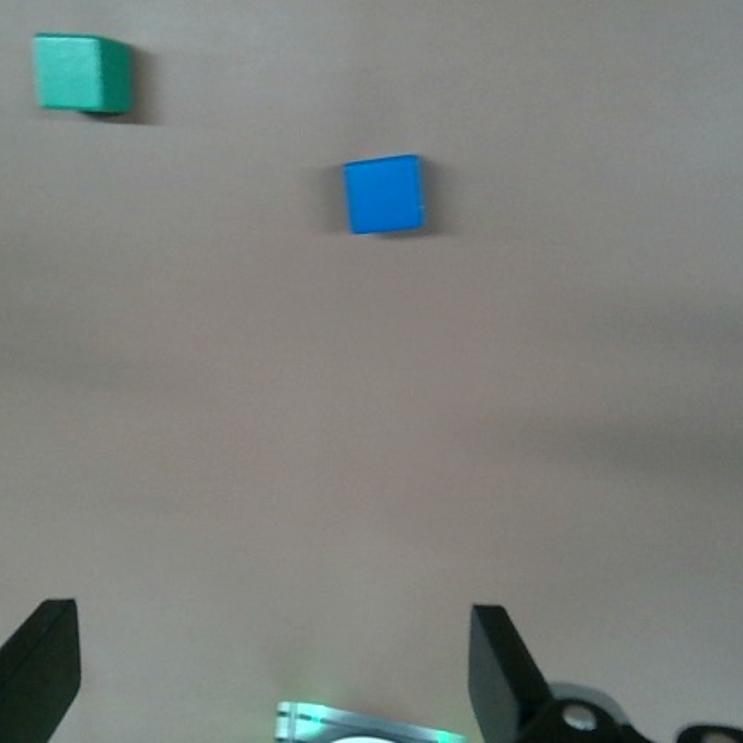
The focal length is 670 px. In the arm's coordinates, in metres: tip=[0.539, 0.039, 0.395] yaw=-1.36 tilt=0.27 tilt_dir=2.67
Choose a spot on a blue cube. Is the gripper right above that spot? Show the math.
Blue cube: pixel (384, 184)
Where the gripper would land: (389, 298)
Error right in the picture ≈ -0.002 m
Error up in the picture ≈ 0.089 m
Picture right, in the arm's axes = (cos(yaw), sin(yaw)) = (cos(-1.36), sin(-1.36)) = (0.209, -0.978)
Picture up, in the arm's axes = (-sin(yaw), cos(yaw)) = (0.978, 0.209)
Move = error right × picture right + error up × picture up = -0.002 × (0.209, -0.978) + 0.089 × (0.978, 0.209) = (0.087, 0.021) m
Target = tip + move = (0.539, 0.039) + (0.087, 0.021) = (0.626, 0.060) m
Length of the move = √(0.087² + 0.021²) = 0.089 m
Lined up (within 0.02 m)? 0.089 ≥ 0.02, so no
